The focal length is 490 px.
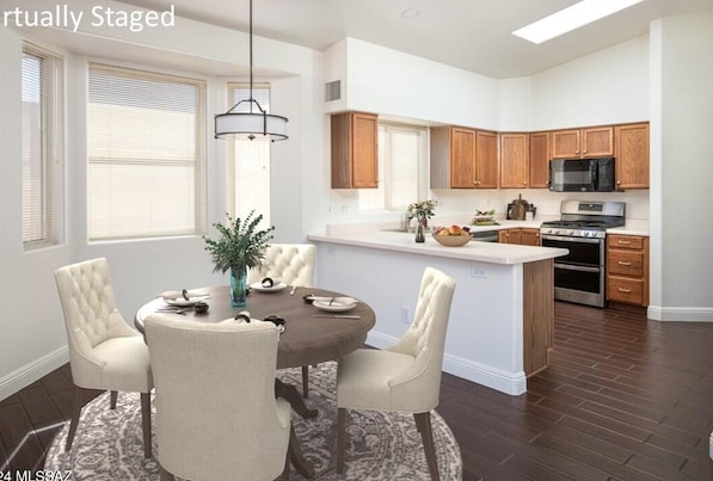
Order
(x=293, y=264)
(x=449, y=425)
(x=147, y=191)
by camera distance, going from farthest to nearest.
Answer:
(x=147, y=191)
(x=293, y=264)
(x=449, y=425)

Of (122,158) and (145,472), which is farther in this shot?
(122,158)

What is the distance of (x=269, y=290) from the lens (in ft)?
10.1

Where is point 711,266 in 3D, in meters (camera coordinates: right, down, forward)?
(3.61, 0.27, 5.10)

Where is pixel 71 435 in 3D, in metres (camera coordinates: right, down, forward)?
(-1.46, 1.00, 2.50)

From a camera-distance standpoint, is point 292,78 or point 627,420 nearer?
point 627,420

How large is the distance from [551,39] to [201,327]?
17.5 feet

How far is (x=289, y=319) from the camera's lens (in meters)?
2.42

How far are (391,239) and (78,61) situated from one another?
298cm

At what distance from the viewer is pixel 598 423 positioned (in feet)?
9.49

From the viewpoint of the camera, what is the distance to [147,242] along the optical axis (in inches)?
169

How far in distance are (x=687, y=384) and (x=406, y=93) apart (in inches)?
141

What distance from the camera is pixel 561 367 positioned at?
12.5 ft

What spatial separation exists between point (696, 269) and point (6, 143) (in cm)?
619

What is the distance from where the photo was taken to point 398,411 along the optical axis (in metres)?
2.29

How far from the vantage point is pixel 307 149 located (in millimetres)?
4859

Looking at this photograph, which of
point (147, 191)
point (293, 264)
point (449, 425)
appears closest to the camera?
point (449, 425)

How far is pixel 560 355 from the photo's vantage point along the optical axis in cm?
410

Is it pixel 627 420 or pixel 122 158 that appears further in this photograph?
pixel 122 158

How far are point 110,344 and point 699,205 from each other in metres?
5.50

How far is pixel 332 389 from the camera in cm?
340

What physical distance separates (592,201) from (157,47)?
213 inches

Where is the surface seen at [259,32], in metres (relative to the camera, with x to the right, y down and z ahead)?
(-0.87, -1.86, 4.42)
